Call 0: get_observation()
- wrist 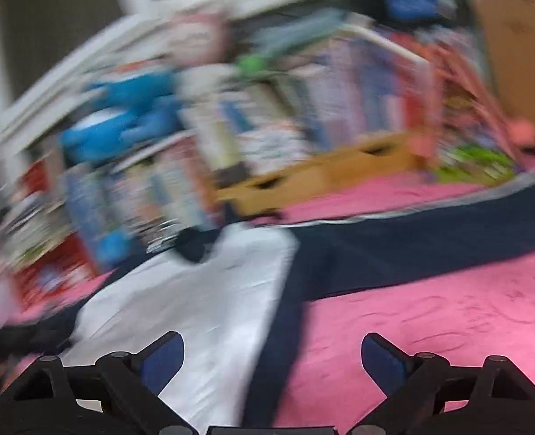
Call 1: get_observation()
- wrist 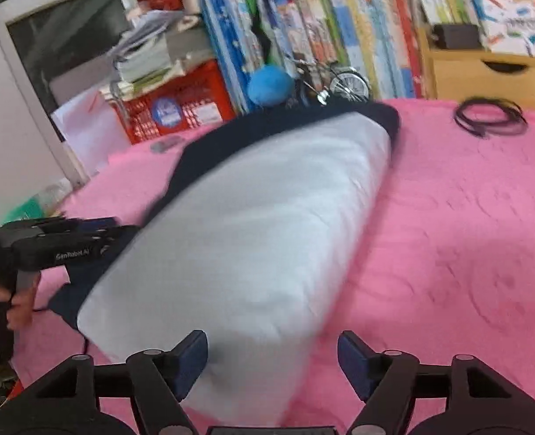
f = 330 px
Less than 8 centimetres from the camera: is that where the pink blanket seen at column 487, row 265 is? No.
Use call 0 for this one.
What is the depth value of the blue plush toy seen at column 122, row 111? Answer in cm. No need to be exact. 70 centimetres.
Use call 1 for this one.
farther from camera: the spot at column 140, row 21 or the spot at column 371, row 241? The spot at column 140, row 21.
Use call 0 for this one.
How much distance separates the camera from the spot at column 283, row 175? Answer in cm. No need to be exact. 67 centimetres.
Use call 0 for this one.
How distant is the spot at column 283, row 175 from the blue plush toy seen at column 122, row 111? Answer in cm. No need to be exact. 41 centimetres.
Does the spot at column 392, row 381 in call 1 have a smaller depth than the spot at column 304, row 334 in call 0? Yes.
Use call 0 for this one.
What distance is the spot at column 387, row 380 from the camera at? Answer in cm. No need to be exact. 10 centimetres.
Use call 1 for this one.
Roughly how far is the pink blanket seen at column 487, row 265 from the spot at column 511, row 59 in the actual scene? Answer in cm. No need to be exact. 35 centimetres.
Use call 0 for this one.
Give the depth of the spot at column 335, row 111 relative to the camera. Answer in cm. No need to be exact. 65 centimetres.
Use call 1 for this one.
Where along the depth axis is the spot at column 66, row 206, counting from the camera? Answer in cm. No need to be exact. 63 centimetres.
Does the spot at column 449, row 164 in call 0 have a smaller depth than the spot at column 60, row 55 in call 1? Yes.
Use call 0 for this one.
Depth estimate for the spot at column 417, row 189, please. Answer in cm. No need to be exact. 52 centimetres.
